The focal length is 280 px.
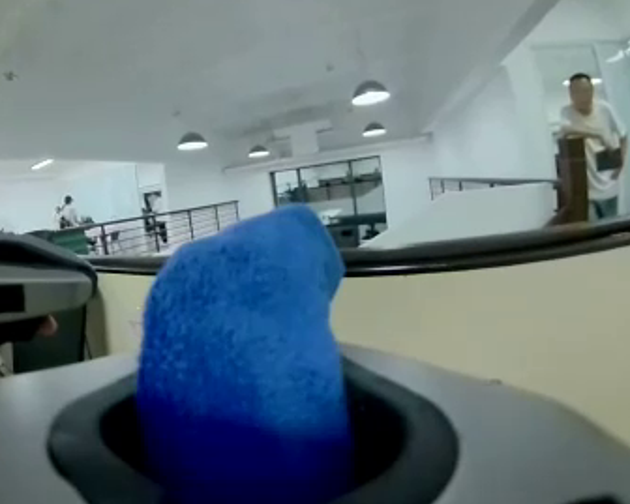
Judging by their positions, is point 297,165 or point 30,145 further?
point 297,165

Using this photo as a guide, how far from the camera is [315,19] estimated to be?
9.389 ft

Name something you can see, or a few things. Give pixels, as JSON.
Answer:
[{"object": "cloth", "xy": [239, 368]}]

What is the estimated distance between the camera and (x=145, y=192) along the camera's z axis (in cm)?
581.4

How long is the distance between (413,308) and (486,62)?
326.5 centimetres

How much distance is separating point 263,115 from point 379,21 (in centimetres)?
311.6

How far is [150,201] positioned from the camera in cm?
585.5

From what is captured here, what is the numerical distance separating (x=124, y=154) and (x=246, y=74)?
9.437ft

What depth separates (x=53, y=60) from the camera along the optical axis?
2.111m

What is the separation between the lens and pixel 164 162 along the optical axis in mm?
5501

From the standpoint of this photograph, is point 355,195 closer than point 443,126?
No

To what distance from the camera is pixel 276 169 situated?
23.269 feet

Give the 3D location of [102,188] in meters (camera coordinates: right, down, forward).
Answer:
(-4.956, -1.333, 5.333)

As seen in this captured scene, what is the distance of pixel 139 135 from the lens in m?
4.364

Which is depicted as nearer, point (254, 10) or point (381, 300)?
point (381, 300)

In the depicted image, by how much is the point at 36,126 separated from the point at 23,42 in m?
1.381

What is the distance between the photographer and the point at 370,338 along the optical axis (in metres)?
0.619

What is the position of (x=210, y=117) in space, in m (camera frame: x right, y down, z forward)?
(-2.041, -2.675, 4.934)
